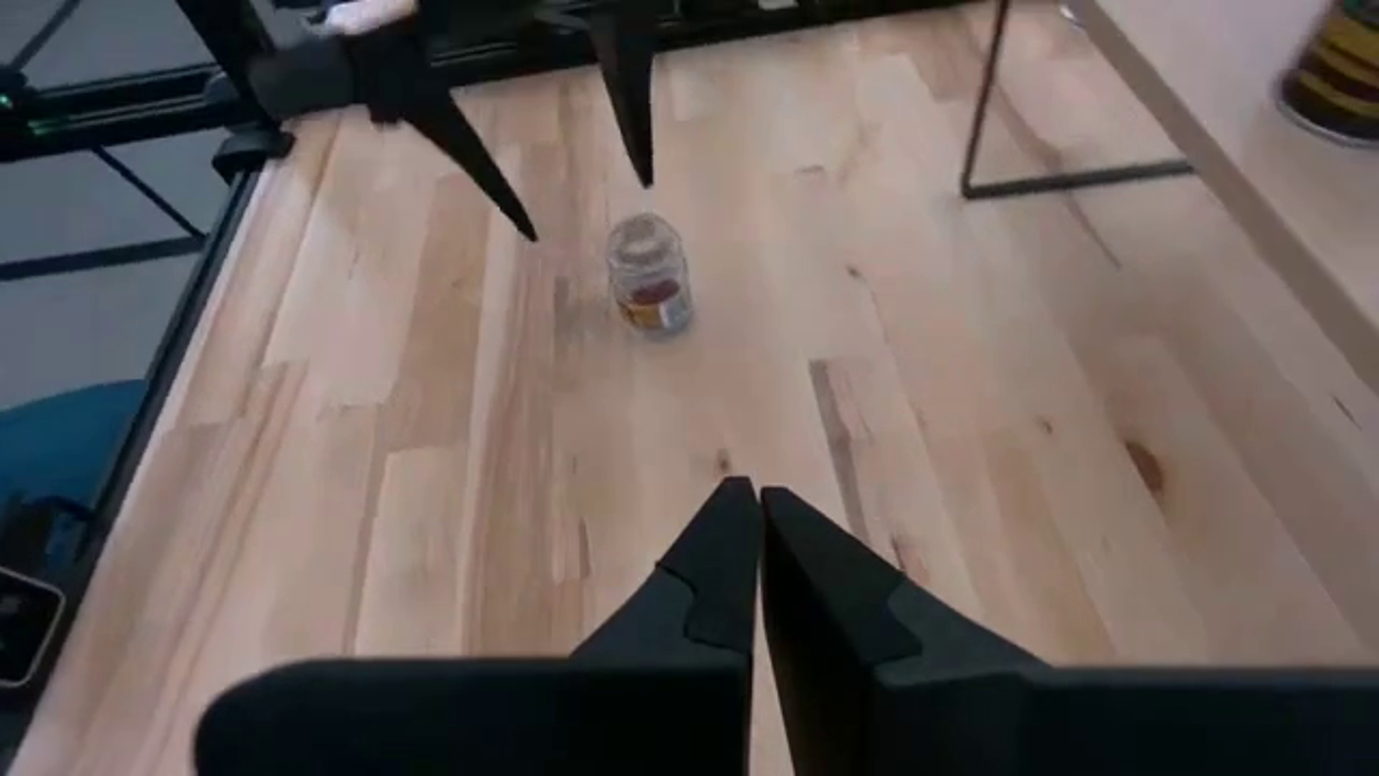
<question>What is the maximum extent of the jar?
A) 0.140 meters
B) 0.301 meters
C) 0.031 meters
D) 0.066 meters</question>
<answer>D</answer>
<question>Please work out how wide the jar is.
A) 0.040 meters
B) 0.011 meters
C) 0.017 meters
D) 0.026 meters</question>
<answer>A</answer>
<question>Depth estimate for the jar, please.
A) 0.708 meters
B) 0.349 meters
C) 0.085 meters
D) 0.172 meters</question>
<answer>B</answer>
